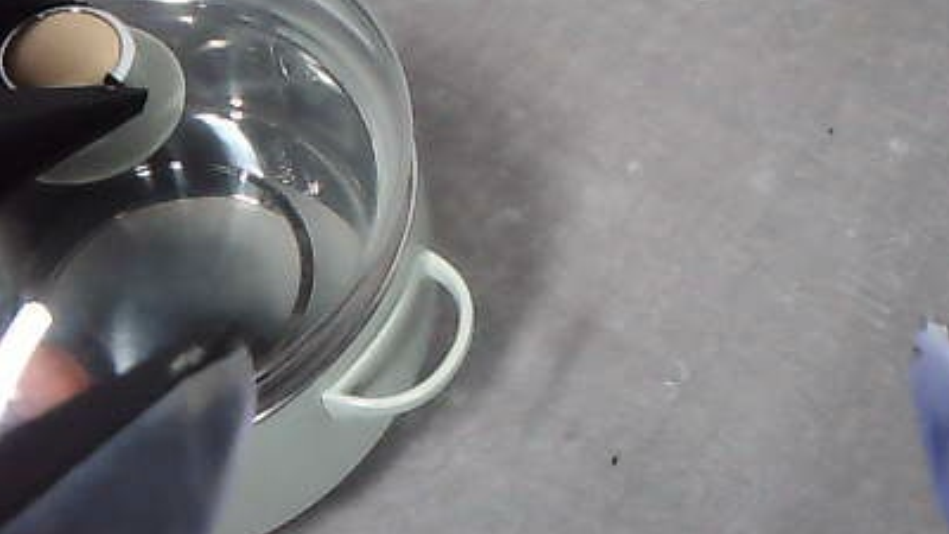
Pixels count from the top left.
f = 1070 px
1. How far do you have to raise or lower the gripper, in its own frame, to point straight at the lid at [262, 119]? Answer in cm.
10.8cm down
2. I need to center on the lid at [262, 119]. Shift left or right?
left
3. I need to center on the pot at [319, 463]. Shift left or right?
left
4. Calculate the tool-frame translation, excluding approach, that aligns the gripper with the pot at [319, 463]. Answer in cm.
10.8cm left, then 20.8cm down
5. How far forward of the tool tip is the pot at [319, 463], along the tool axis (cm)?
roughly 24.3cm
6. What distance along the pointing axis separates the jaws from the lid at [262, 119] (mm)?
roughly 375mm
